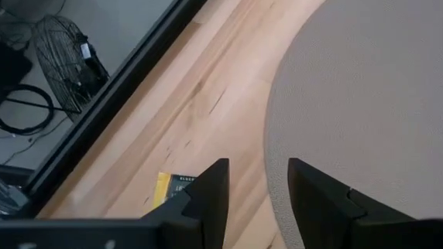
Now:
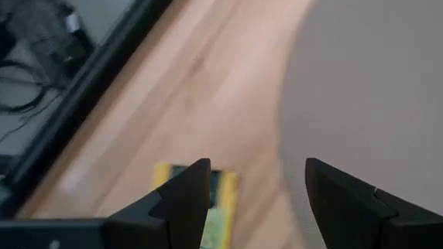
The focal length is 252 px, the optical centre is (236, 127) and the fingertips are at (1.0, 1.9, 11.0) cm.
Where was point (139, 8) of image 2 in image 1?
[146, 46]
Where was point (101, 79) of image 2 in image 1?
[111, 104]
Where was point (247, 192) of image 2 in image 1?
[237, 198]
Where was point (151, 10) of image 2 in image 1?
[155, 48]
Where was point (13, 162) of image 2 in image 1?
[34, 173]
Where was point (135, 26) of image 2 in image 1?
[139, 62]
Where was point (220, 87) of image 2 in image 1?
[216, 106]
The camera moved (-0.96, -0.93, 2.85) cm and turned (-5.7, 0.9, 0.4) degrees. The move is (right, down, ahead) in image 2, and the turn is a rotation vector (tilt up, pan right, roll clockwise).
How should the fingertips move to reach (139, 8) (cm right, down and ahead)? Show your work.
In image 1: (146, 46)
Lens distortion: small
Corrected for the turn = (146, 46) rotated by (5.7, -0.9, -0.4) degrees = (137, 17)
Parallax in y = 17 - 8 = 9 px, too small to triangulate
Depth ~ 22.6 cm
Right of the camera ~ -8.9 cm
Down from the camera ~ -10.9 cm
Offset = (right, down, depth) - fingertips = (-8.9, -10.9, 22.6) - (1.0, 1.9, 11.0) = (-9.9, -12.8, 11.6) cm
Is that point where the fingertips would close? no
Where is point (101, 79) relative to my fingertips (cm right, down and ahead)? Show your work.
In image 1: (111, 104)
Lens distortion: small
Corrected for the turn = (111, 104) rotated by (5.7, -0.9, -0.4) degrees = (104, 79)
Parallax in x = 104 - 101 = 3 px, too small to triangulate
Depth ~ 22.1 cm
Right of the camera ~ -12.0 cm
Down from the camera ~ -4.3 cm
Offset = (right, down, depth) - fingertips = (-12.0, -4.3, 22.1) - (1.0, 1.9, 11.0) = (-13.0, -6.2, 11.1) cm
Is that point where the fingertips would close? no
